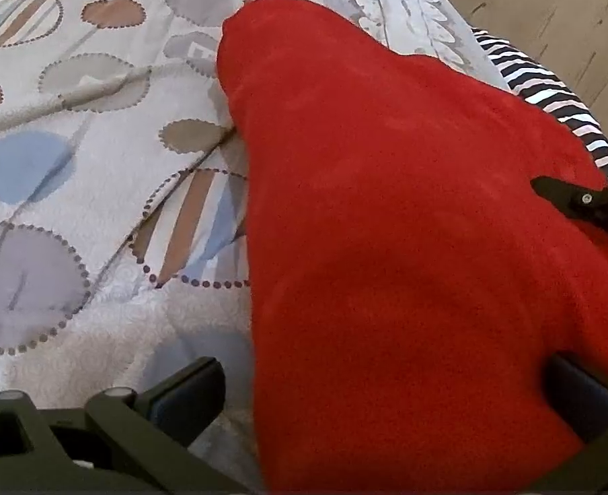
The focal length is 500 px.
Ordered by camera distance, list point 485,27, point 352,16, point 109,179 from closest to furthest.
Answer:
1. point 109,179
2. point 352,16
3. point 485,27

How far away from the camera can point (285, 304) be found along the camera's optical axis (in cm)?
13.9

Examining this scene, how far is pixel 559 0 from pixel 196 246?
1015 mm

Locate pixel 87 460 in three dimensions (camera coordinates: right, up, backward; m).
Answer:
(-0.046, -0.043, -0.089)

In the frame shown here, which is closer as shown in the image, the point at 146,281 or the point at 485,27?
the point at 146,281

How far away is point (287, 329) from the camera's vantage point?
0.443 ft

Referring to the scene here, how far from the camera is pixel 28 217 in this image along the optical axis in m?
0.183

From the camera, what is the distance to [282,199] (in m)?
0.163

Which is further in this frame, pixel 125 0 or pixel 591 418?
pixel 125 0

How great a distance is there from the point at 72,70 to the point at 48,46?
3.3cm

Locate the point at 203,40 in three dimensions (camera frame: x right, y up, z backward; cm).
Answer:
(-7.6, 14.5, -33.1)

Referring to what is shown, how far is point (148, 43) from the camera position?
0.302 meters

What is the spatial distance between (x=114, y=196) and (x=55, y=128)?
0.057 meters

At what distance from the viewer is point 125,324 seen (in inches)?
6.60

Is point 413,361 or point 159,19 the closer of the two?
point 413,361

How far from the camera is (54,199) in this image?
0.635ft

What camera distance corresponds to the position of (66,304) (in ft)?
0.546

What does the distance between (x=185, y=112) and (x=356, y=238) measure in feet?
0.557

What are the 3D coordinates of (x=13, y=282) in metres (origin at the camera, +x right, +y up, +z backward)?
(-0.109, -0.013, -0.163)

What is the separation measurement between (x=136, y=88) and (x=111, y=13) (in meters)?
0.092

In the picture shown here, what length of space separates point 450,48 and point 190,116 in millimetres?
339

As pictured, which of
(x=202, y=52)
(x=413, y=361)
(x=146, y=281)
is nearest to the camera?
(x=413, y=361)

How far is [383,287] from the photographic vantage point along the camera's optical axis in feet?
0.426
